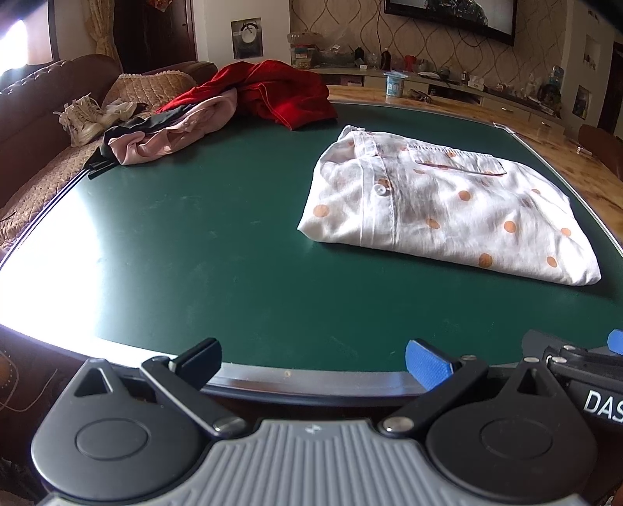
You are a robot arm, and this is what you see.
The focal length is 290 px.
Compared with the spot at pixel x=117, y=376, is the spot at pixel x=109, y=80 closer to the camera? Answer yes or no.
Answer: no
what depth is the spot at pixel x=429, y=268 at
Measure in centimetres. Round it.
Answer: 21 centimetres
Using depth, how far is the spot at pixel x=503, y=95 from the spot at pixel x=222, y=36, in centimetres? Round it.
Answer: 223 centimetres
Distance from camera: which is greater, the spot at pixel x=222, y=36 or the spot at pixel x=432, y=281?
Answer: the spot at pixel x=222, y=36
